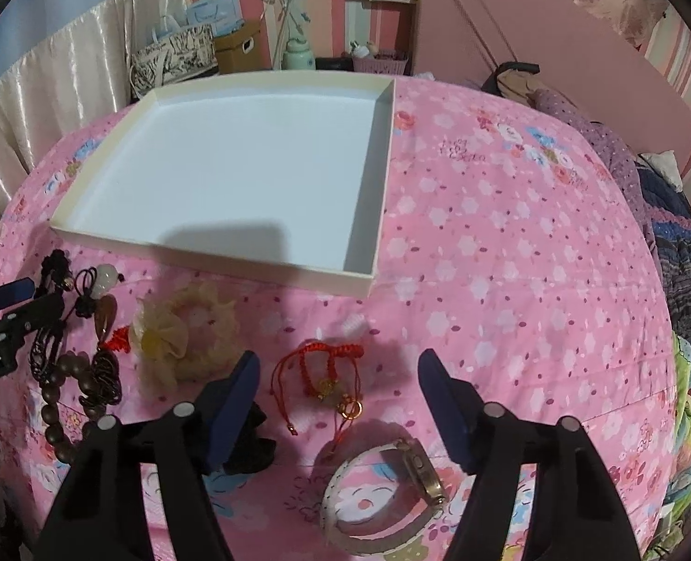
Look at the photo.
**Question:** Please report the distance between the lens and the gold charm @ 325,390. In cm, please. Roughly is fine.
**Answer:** 16 cm

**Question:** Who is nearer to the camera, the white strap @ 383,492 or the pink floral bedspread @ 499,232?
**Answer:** the white strap

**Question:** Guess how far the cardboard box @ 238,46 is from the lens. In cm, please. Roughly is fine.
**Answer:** 61 cm

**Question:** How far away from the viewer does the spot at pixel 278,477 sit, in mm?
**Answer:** 132 mm

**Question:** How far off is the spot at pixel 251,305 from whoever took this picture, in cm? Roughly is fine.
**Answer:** 18 cm

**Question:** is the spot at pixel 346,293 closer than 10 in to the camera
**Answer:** yes

